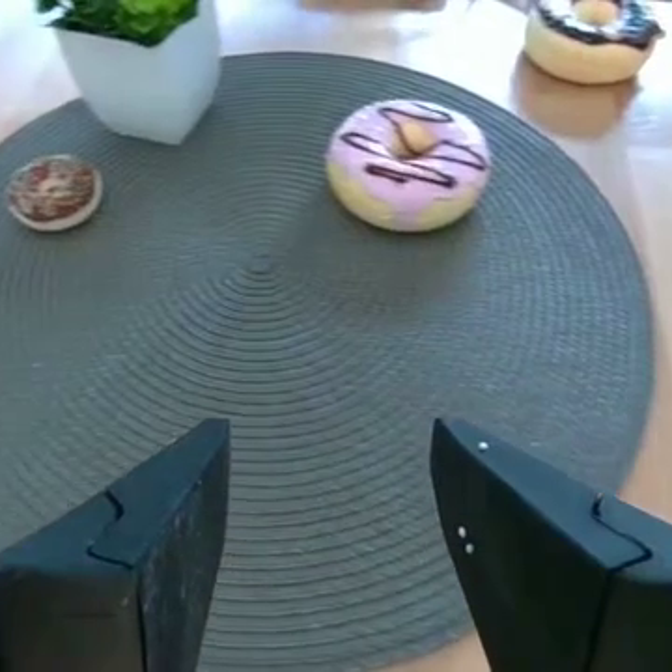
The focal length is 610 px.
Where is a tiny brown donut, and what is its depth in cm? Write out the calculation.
Location: (55, 191)
Edge pixels: (6, 194), (101, 194)
Apparent size = 101 - 6 = 95 px
True size ≈ 5.0 cm
Depth = focal length · true size / apparent size = 610 · 5.0 / 95 = 32.1 cm
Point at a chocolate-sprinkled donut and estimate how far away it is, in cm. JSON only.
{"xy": [590, 38], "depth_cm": 38.0}
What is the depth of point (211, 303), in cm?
29.7
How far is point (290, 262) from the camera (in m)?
0.311
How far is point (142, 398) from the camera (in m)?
0.269
